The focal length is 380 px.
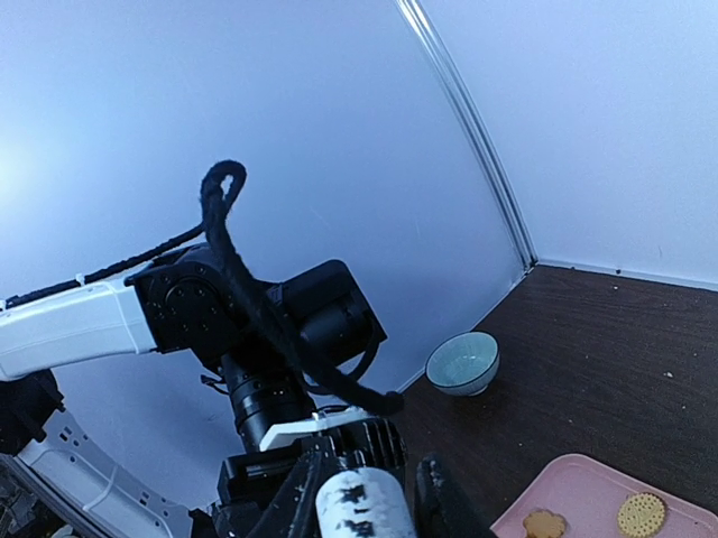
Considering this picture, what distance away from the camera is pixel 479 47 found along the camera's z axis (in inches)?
22.26

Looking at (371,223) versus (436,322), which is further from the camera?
(436,322)

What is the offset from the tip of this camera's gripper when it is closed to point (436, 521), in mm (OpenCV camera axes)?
(13, -3, -28)

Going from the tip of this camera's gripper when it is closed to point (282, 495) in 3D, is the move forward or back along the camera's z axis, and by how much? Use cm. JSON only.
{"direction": "back", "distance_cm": 2.2}

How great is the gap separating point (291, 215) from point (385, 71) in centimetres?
30.2

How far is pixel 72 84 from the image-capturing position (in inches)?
15.49

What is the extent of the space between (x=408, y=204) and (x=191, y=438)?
0.54 m

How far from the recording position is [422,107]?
0.64 meters

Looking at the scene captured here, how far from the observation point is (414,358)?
683 millimetres

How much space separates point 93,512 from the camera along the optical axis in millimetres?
255

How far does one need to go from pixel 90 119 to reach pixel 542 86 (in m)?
0.69

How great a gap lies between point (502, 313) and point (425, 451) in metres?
0.30

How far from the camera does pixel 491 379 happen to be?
500mm

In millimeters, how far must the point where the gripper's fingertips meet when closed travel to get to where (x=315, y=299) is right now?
163

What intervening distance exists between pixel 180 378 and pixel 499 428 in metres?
0.47

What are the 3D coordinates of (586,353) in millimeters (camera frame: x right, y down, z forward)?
(313, 124, 467)

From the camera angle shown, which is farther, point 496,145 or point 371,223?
point 496,145

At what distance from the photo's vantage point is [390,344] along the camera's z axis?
660mm

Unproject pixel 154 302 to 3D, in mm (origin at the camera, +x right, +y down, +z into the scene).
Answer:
(-133, 23, 216)

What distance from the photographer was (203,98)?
0.48m

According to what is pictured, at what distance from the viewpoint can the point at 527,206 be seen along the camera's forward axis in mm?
705

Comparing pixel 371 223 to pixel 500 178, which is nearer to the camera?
pixel 371 223

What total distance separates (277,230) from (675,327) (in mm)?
597

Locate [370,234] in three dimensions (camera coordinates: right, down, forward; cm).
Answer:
(1.0, -5.1, 62.1)

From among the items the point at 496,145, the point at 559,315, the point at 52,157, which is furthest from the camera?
the point at 496,145

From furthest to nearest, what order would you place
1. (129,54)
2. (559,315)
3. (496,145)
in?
1. (496,145)
2. (559,315)
3. (129,54)

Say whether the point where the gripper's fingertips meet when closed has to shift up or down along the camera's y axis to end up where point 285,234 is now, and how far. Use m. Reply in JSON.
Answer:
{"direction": "up", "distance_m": 0.101}
